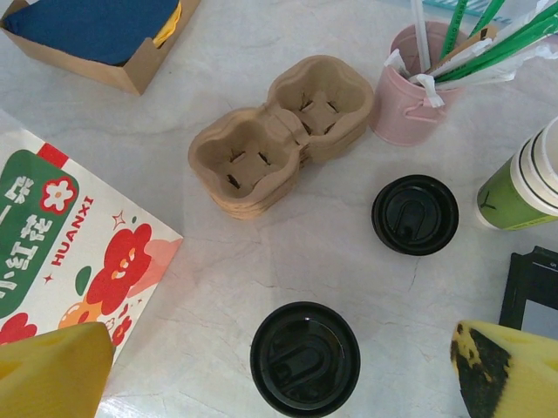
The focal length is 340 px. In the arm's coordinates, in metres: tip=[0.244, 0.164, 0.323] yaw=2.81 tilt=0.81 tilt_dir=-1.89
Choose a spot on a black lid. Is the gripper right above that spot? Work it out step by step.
Black lid: pixel (305, 354)
Going straight down, the gripper lands at: (282, 337)
Gap right in the picture: about 0.017 m
Gap up in the picture: about -0.013 m
Picture right, in the arm's axes = (cos(yaw), sin(yaw)) = (cos(2.81), sin(2.81)) = (-0.946, 0.326)
Picture up, in the arm's axes = (-sin(yaw), cos(yaw)) = (-0.326, -0.946)
Move = gap right * picture right + gap up * picture up = 0.017 * (-0.946, 0.326) + (-0.013) * (-0.326, -0.946) = (-0.012, 0.018) m
New position = tip + move = (0.244, 0.164) + (-0.012, 0.018) = (0.232, 0.182) m
Length of the move = sqrt((-0.012)^2 + 0.018^2) = 0.022 m
Lined up (within 0.02 m)? 0.022 >= 0.02, so no
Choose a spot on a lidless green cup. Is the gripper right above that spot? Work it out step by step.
Lidless green cup: pixel (508, 204)
Going straight down, the gripper lands at: (282, 337)
Gap right in the picture: about 0.235 m
Gap up in the picture: about 0.126 m
Picture right, in the arm's axes = (cos(yaw), sin(yaw)) = (cos(2.81), sin(2.81)) = (-0.946, 0.326)
Picture up, in the arm's axes = (-sin(yaw), cos(yaw)) = (-0.326, -0.946)
Move = gap right * picture right + gap up * picture up = 0.235 * (-0.946, 0.326) + 0.126 * (-0.326, -0.946) = (-0.263, -0.043) m
New position = tip + move = (0.244, 0.164) + (-0.263, -0.043) = (-0.019, 0.121) m
Length of the move = sqrt((-0.263)^2 + (-0.043)^2) = 0.266 m
Lined up (within 0.02 m)? 0.266 >= 0.02, so no
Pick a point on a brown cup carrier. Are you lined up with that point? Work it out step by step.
Brown cup carrier: pixel (247, 158)
Going straight down, the gripper lands at: (282, 337)
Gap right in the picture: about -0.040 m
Gap up in the picture: about 0.199 m
Picture right, in the arm's axes = (cos(yaw), sin(yaw)) = (cos(2.81), sin(2.81)) = (-0.946, 0.326)
Picture up, in the arm's axes = (-sin(yaw), cos(yaw)) = (-0.326, -0.946)
Move = gap right * picture right + gap up * picture up = -0.040 * (-0.946, 0.326) + 0.199 * (-0.326, -0.946) = (-0.027, -0.201) m
New position = tip + move = (0.244, 0.164) + (-0.027, -0.201) = (0.217, -0.037) m
Length of the move = sqrt((-0.027)^2 + (-0.201)^2) = 0.203 m
Lined up (within 0.02 m)? 0.203 >= 0.02, so no
